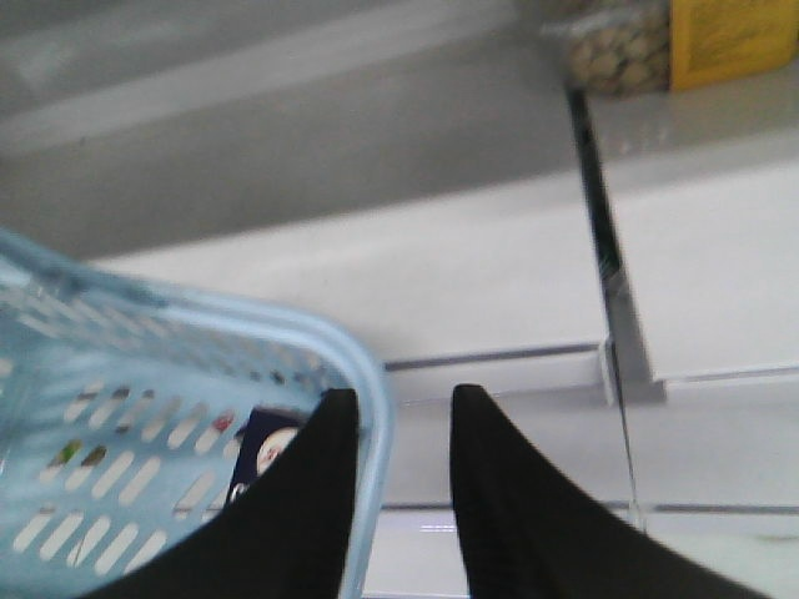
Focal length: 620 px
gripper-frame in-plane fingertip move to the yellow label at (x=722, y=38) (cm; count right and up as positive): (19.8, 7.1)
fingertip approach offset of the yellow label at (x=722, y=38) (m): 0.304
